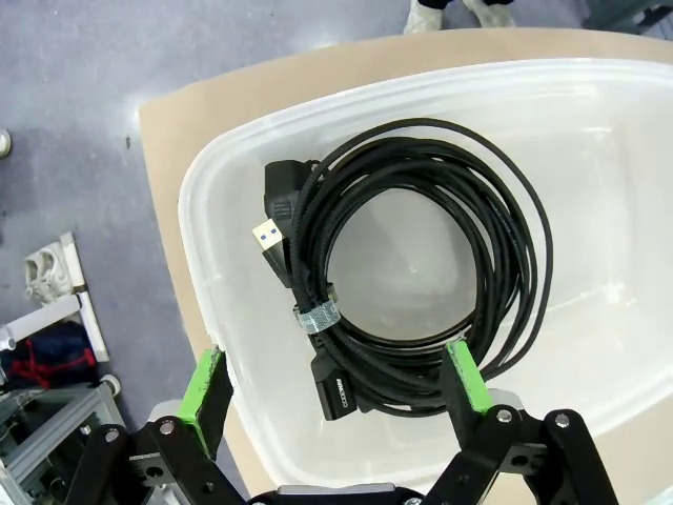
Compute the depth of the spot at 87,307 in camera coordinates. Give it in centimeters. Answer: Around 122.0 cm
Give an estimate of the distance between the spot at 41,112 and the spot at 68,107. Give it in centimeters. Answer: Around 16.9 cm
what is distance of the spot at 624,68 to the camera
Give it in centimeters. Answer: Around 14.3 cm
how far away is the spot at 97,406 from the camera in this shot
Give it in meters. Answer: Around 1.148 m
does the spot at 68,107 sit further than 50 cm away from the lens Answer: Yes
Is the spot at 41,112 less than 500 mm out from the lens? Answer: No
